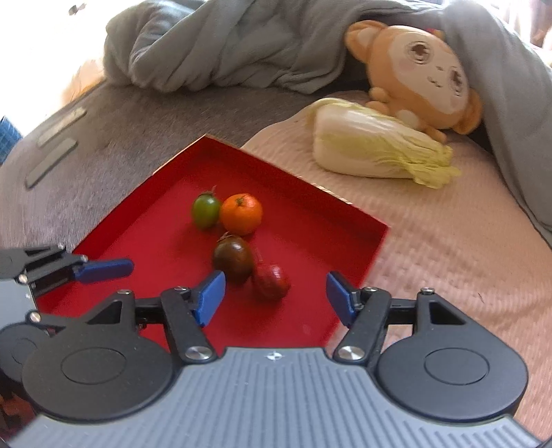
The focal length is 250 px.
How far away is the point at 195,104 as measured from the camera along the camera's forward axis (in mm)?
438

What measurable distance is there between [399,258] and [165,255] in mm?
234

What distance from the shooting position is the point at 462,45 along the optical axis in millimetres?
252

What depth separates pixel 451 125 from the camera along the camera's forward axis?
1.003 ft

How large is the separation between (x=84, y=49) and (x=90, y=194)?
155.3cm

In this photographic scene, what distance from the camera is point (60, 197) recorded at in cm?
31.5

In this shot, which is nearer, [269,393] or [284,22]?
[269,393]

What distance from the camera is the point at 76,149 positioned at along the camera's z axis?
39.9 centimetres

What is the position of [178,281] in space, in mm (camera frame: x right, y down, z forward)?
(-91, 62, 227)

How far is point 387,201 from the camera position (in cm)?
26.4

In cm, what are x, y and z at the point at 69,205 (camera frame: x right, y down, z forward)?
(-31.2, -1.5, 30.0)

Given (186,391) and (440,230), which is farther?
(440,230)

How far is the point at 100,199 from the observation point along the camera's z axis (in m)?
0.301

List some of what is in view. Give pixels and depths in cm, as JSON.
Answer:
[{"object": "tan monkey plush", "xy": [424, 76], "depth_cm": 26.0}, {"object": "pink ribbed mat", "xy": [459, 241], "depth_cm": 23.1}]

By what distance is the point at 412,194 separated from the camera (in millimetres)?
275

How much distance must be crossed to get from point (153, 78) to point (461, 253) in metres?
0.552

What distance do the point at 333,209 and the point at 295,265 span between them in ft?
0.219

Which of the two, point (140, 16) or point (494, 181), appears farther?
point (140, 16)
